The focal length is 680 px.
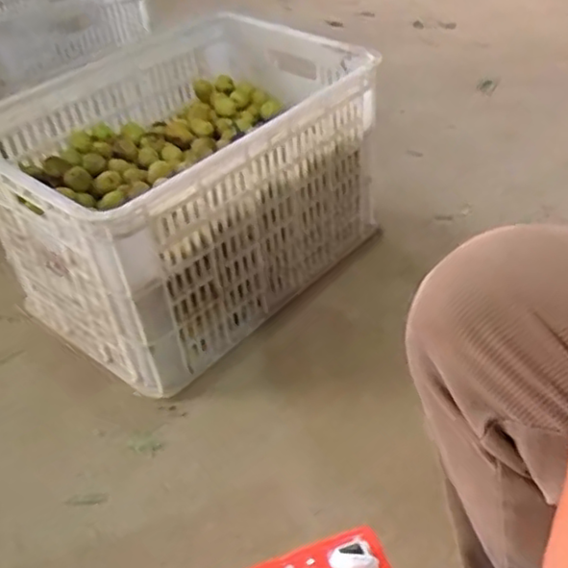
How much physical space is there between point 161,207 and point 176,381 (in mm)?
277

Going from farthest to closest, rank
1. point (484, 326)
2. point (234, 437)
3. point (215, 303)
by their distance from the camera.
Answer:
1. point (215, 303)
2. point (234, 437)
3. point (484, 326)

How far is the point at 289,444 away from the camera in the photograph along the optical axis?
83.9 cm

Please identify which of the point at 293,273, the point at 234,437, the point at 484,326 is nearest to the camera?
the point at 484,326

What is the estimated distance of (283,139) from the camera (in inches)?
36.42

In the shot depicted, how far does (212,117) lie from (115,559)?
733 millimetres

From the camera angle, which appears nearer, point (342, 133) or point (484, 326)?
point (484, 326)

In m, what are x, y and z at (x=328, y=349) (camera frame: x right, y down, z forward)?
(0.065, 0.096, 0.991)

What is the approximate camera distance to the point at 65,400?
3.273 ft

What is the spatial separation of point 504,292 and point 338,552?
23.3 centimetres

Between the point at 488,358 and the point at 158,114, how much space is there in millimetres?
959

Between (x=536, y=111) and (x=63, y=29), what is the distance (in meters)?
1.21

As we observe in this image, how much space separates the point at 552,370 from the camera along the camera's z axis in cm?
36.8

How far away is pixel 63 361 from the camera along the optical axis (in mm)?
1070

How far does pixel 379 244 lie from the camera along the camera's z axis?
1.19 meters

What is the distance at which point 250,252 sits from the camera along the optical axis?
0.97 m

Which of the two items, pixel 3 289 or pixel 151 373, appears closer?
pixel 151 373

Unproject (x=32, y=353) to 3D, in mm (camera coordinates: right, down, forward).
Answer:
(-389, 108, 1089)

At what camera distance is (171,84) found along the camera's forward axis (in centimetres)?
122.4

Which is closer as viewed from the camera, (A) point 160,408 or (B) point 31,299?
(A) point 160,408

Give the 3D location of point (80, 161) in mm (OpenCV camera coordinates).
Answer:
(-309, -186, 1079)

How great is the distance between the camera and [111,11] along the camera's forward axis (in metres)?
1.50

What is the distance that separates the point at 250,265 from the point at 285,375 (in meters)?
0.17
